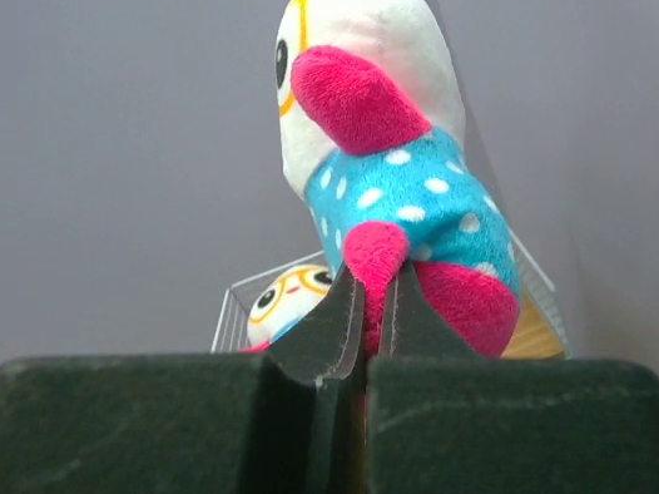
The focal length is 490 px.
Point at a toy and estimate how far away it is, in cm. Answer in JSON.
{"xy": [371, 112], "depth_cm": 15.3}
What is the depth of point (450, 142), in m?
0.170
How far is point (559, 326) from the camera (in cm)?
41.1
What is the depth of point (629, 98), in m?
0.426
